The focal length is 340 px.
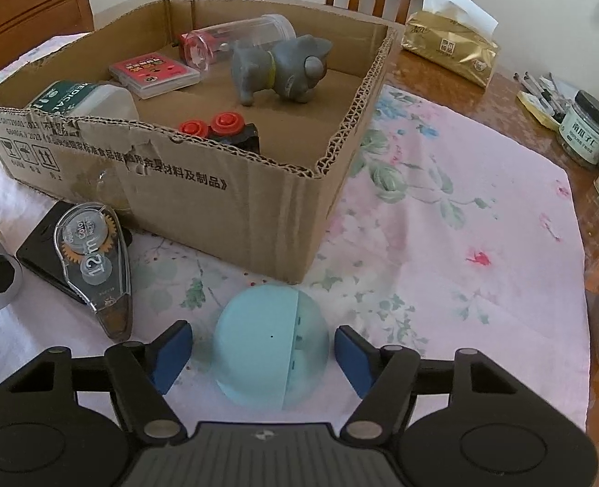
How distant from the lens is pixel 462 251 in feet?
0.668

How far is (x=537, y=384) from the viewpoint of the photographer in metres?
0.154

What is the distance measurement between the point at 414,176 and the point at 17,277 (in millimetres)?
266

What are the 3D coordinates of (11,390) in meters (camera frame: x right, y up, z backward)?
(-0.067, -0.035, -0.053)

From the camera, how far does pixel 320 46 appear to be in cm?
22.3

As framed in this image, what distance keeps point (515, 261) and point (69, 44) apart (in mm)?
387

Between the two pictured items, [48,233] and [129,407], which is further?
[48,233]

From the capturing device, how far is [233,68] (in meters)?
0.228

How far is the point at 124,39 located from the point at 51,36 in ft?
1.337

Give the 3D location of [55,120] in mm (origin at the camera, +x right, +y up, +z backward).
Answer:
(-118, 62, -129)

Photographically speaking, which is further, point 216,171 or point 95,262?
point 95,262

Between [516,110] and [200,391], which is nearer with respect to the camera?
[200,391]

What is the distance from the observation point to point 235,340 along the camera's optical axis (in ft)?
0.409

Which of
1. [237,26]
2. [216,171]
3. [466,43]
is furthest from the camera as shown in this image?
[466,43]

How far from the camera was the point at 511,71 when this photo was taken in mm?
465

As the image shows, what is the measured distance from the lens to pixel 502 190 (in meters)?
0.247

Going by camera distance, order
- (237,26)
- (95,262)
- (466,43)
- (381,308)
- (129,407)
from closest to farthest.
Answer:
(129,407) → (95,262) → (381,308) → (237,26) → (466,43)

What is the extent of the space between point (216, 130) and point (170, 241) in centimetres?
6.7

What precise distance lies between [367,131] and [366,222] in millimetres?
98

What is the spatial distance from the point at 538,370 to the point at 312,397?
14.0cm

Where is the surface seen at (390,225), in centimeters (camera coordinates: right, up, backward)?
(5.7, 1.1, -20.8)

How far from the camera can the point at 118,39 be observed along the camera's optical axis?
0.254m

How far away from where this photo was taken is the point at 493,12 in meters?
0.817
